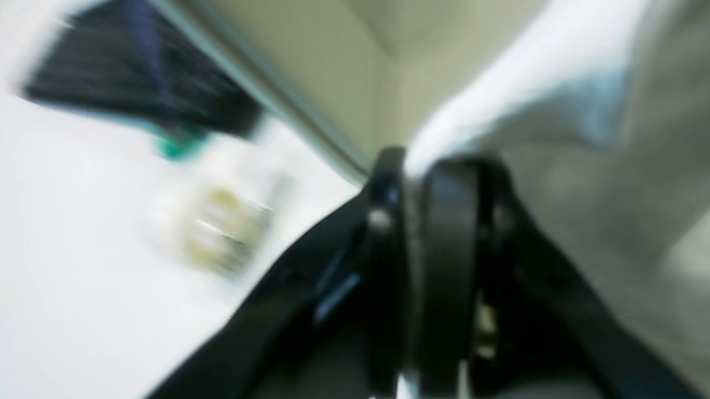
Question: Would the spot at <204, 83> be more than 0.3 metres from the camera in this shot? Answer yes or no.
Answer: Yes.

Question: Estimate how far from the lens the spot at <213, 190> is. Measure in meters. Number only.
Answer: 0.385

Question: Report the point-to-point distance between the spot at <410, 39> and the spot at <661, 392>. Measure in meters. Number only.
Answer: 0.399

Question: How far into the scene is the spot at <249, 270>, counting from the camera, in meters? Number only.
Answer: 0.407

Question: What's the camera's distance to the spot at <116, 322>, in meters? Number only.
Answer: 0.457

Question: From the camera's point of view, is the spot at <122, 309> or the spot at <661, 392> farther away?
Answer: spot at <122, 309>

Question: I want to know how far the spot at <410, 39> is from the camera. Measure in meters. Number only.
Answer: 0.435

